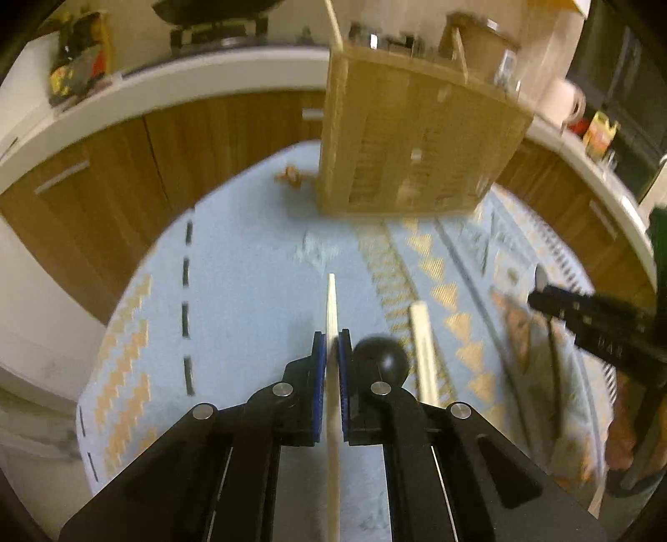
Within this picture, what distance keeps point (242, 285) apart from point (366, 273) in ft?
0.309

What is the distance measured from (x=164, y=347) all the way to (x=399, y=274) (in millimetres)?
188

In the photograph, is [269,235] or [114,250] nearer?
[269,235]

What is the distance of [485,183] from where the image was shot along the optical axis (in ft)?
0.716

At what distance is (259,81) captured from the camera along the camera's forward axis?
0.245 meters

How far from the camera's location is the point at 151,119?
0.232 m

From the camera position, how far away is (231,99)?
261 millimetres

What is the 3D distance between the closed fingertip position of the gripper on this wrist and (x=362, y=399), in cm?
5.2

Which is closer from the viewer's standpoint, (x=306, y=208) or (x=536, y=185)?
(x=306, y=208)

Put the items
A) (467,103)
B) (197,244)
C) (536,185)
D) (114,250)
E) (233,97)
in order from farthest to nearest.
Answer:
1. (536,185)
2. (114,250)
3. (233,97)
4. (197,244)
5. (467,103)

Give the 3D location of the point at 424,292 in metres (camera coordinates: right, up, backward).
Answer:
(0.073, -0.013, -0.196)

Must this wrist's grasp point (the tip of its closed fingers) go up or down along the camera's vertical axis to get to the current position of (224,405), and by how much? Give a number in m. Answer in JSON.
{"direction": "down", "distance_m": 0.045}

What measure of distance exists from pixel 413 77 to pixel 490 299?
191mm

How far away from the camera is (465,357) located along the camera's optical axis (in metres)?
0.170

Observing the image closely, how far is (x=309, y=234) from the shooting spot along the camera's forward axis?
0.698 feet

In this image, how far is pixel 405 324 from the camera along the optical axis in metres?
0.180

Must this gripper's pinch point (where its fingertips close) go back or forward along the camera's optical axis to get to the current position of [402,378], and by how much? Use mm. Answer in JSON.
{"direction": "forward", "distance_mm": 22}

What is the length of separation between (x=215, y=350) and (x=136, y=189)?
1.115ft

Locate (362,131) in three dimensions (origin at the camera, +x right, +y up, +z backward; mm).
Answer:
(20, 98, -153)

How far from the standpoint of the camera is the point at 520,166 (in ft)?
1.856

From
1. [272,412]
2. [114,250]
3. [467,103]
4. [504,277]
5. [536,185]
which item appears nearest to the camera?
[272,412]

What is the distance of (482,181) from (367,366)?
0.733ft

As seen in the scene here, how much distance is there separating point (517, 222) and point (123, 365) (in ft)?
1.466

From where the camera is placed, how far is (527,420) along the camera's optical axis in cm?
14.3

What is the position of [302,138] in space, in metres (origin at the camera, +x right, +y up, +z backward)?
(-0.046, 0.212, -0.352)

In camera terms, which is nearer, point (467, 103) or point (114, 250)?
point (467, 103)

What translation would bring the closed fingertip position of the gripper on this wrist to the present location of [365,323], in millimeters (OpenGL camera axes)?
(23, 2, -46)
